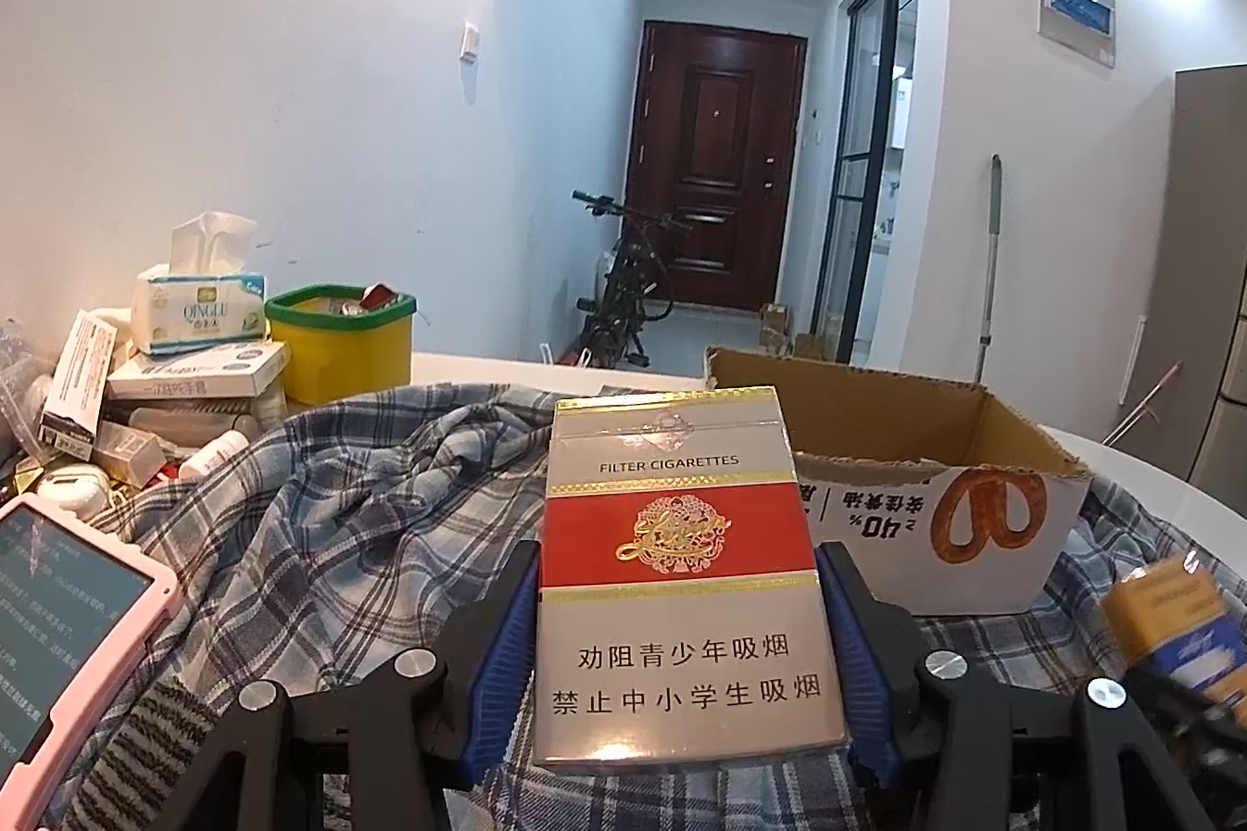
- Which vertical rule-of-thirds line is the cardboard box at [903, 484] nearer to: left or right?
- Right
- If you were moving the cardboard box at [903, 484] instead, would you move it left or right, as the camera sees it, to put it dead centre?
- Left
